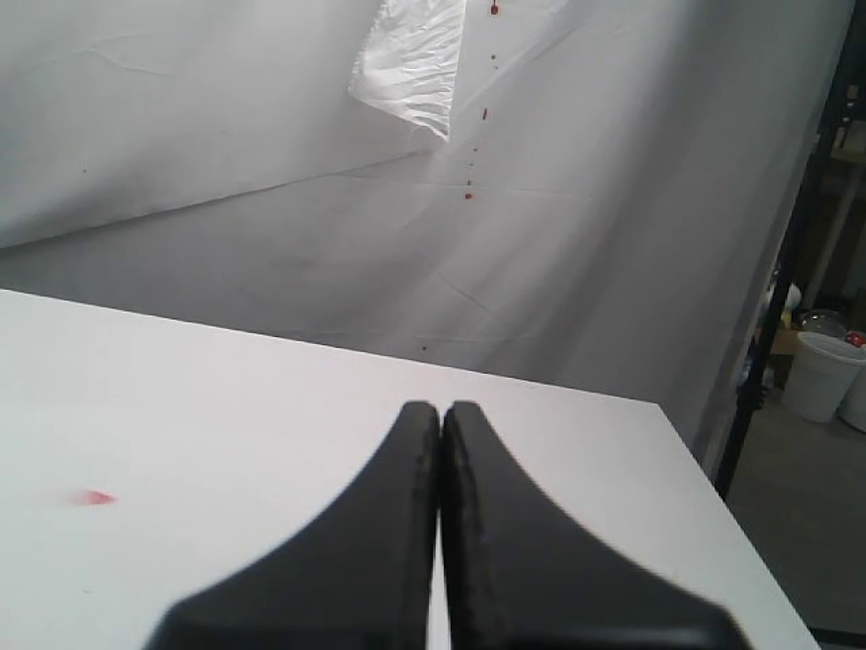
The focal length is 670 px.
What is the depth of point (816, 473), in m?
1.764
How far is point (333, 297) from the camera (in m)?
0.979
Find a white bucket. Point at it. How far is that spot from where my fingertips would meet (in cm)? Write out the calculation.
Where the fingertips would meet: pixel (441, 485), depth ~ 12.0 cm
White bucket: pixel (824, 373), depth ~ 184.6 cm
Ahead = object depth - fingertip depth = 184.6 - 12.0 = 172.6 cm
Right of the fingertips ~ 107.2 cm
Down from the fingertips ~ 17.1 cm
Straight-line distance = sqrt(ahead**2 + right**2 + down**2) = sqrt(172.6**2 + 107.2**2 + 17.1**2) = 203.9 cm
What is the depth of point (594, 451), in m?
0.601
